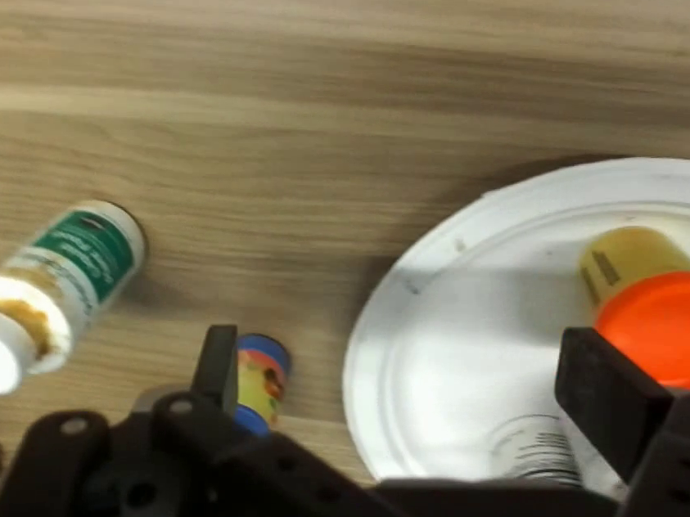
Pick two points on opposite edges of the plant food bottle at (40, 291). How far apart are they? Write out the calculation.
True size ≈ 3.9 cm
Edge pixels: (12, 255), (77, 339)
Apparent size = √((77 - 12)² + (339 - 255)²) = 106 px
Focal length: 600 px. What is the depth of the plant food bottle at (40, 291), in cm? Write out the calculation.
Depth = focal length · true size / apparent size = 600 · 3.9 / 106 = 22.1 cm
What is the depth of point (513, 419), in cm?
28.8
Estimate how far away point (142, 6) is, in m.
0.228
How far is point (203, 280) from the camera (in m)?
0.282
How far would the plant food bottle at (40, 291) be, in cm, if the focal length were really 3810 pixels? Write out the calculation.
Depth = focal length · true size / apparent size = 3810 · 3.9 / 106 = 140.2 cm
